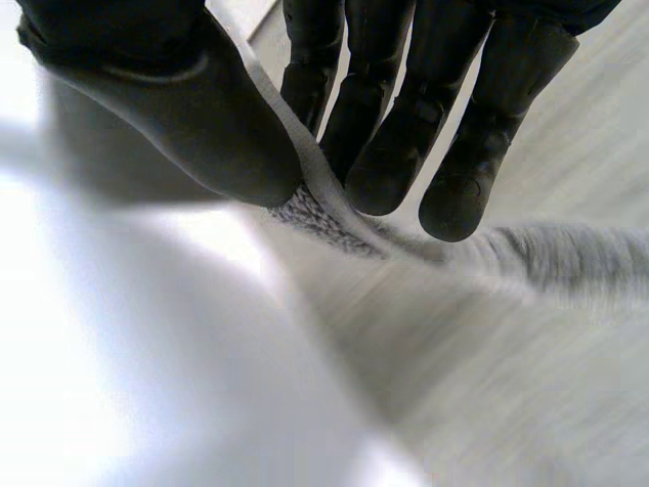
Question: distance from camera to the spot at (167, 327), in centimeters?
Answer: Approx. 44.6 centimeters.

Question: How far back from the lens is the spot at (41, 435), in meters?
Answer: Approx. 0.289 meters.

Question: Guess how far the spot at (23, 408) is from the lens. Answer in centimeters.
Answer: Approx. 29.3 centimeters.

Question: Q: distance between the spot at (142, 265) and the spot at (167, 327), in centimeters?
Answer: Approx. 9.4 centimeters.

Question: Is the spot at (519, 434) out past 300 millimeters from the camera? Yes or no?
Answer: Yes.

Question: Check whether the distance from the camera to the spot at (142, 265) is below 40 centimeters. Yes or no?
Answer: No.

